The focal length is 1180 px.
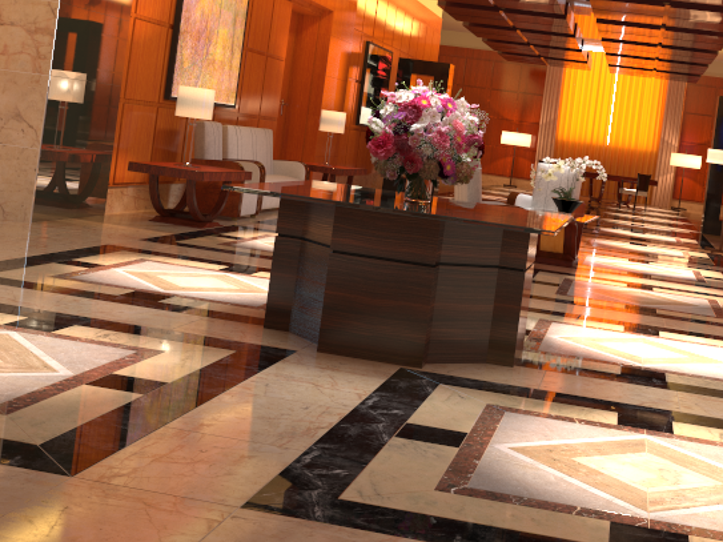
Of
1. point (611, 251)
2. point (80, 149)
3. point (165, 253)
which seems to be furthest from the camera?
point (611, 251)

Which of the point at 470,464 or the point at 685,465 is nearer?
the point at 470,464

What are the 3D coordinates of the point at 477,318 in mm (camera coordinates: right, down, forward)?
(581, 239, 5944)

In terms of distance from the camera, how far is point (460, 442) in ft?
14.5

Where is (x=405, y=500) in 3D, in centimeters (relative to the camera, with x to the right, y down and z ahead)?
(14, 69, 367)

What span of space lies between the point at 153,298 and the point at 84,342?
1.39 metres

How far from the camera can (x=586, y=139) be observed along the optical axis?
1273 inches

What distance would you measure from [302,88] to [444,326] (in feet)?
38.8

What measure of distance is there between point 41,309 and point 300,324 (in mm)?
1275

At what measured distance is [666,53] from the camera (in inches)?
873

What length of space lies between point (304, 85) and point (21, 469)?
14041 millimetres

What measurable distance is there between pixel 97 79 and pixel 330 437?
22.6ft

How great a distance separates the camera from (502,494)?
12.6 ft

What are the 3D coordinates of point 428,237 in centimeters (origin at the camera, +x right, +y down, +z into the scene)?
(32, -16, 563)

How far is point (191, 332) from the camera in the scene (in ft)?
19.5

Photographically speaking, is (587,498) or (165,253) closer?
(587,498)

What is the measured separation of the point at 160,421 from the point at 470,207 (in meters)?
2.69

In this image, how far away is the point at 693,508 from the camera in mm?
3914

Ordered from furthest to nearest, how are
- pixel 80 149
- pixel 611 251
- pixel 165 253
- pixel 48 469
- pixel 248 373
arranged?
1. pixel 611 251
2. pixel 80 149
3. pixel 165 253
4. pixel 248 373
5. pixel 48 469

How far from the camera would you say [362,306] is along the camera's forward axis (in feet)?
18.8

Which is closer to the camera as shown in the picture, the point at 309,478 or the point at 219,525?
the point at 219,525

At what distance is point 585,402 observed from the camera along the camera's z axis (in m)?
5.35

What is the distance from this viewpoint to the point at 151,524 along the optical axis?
10.6 ft
